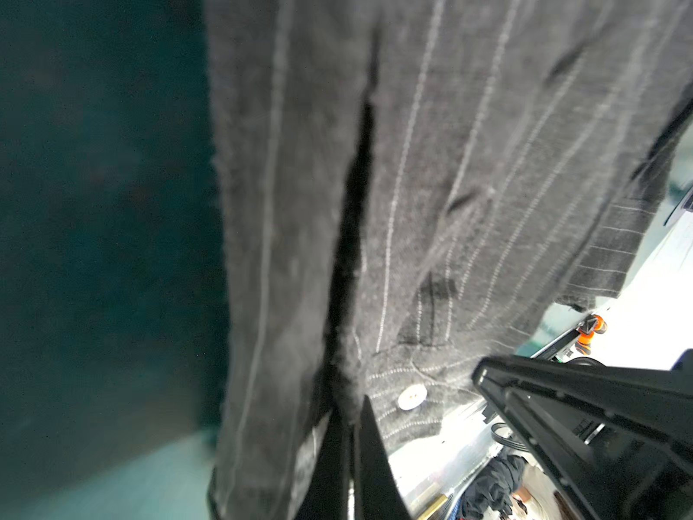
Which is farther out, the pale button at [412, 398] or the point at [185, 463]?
The pale button at [412, 398]
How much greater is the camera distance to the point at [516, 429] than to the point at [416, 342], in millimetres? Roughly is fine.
Around 23 millimetres
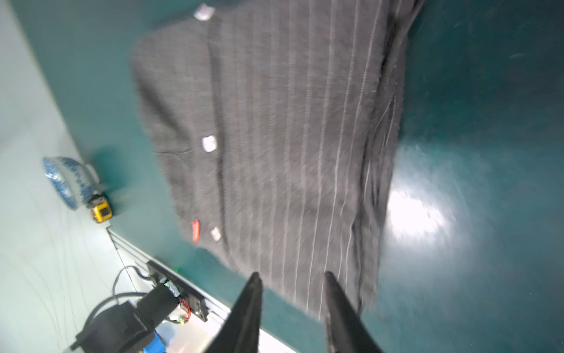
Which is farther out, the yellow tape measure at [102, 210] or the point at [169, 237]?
The yellow tape measure at [102, 210]
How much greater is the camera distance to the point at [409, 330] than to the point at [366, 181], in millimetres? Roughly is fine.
Around 41 millimetres
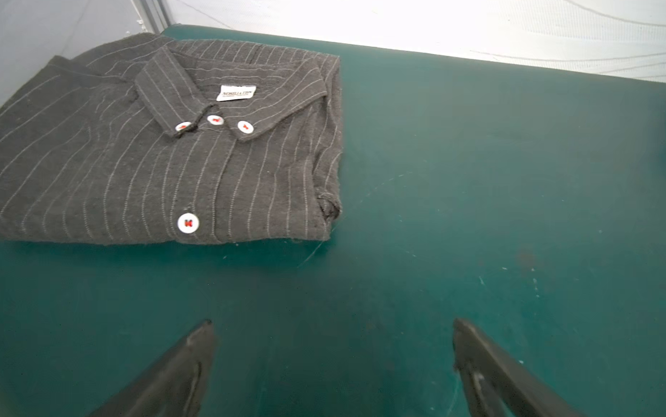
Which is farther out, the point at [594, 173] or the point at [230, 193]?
The point at [594, 173]
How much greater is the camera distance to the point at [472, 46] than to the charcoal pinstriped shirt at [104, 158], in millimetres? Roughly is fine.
Around 178 millimetres
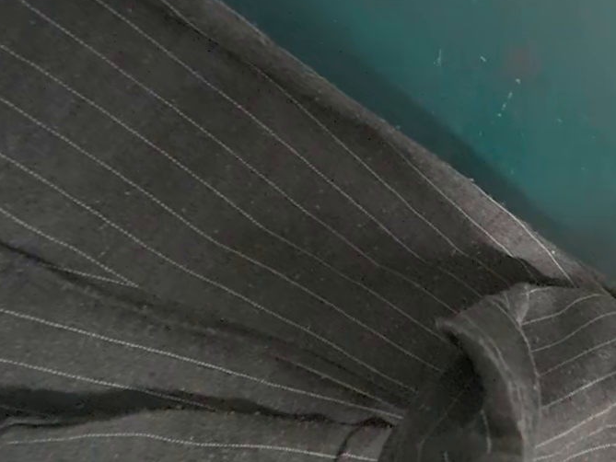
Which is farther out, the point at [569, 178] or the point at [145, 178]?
The point at [569, 178]
